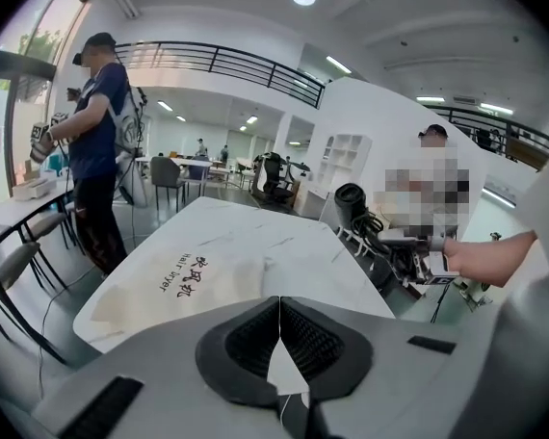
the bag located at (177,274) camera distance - 0.224 metres
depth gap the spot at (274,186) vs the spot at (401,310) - 1.685 metres
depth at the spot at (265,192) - 2.875 metres
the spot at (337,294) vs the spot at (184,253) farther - the spot at (337,294)
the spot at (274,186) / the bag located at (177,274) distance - 2.720 metres
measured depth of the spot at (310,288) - 0.339 metres
